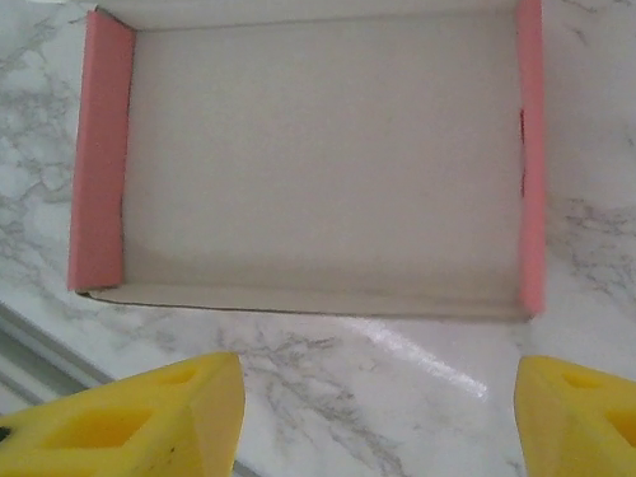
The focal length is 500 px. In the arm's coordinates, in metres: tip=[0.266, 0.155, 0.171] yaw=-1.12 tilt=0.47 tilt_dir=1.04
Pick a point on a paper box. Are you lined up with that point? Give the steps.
Paper box: pixel (326, 157)
Spot straight below the gripper: (467, 248)
Offset right in the picture: about -0.071 m
Offset up in the picture: about 0.044 m
Picture right, in the arm's axes = (cos(yaw), sin(yaw)) = (cos(-1.12), sin(-1.12)) = (0.436, -0.900)
Picture up, in the arm's axes = (-sin(yaw), cos(yaw)) = (0.900, 0.436)
Move = offset right * picture right + offset up * picture up = -0.071 * (0.436, -0.900) + 0.044 * (0.900, 0.436) = (0.009, 0.083) m
Target = tip + move = (0.266, 0.155) + (0.009, 0.083) = (0.275, 0.238) m
Length of the move = sqrt(0.009^2 + 0.083^2) = 0.083 m
Lined up (within 0.02 m)? 0.083 >= 0.02, so no
